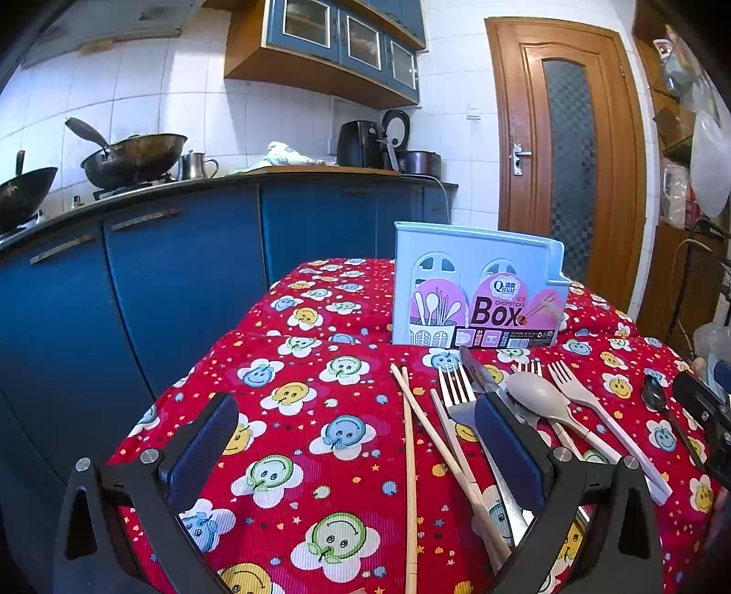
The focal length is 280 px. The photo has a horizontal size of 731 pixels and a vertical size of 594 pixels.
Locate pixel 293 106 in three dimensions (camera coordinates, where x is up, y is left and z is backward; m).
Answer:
(1.006, 0.319, -1.075)

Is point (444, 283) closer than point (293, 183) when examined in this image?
Yes

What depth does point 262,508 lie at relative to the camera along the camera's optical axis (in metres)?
0.116

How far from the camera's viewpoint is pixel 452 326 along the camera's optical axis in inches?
9.84

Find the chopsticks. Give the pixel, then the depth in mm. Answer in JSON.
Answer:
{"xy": [410, 457], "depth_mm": 147}

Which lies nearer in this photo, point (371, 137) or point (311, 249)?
point (311, 249)

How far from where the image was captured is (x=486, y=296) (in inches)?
9.24

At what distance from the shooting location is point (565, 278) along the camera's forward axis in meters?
0.246

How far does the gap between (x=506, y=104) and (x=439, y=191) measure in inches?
26.58

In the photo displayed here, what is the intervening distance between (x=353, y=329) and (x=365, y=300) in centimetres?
6.0

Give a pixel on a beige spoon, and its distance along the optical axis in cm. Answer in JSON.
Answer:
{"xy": [542, 402], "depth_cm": 16.0}

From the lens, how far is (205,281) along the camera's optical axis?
564mm

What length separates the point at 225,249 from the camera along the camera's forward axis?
1.919 ft

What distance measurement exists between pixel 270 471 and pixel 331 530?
5.1 cm

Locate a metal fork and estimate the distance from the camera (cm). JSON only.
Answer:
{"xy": [455, 393], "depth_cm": 19.6}

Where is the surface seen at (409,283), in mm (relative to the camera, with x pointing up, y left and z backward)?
(27, -44, -248)

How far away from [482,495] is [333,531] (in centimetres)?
8.0

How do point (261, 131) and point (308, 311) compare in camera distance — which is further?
point (261, 131)

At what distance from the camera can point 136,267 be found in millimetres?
427

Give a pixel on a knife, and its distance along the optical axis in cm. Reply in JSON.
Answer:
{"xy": [478, 375], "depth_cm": 21.2}

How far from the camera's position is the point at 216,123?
838 millimetres
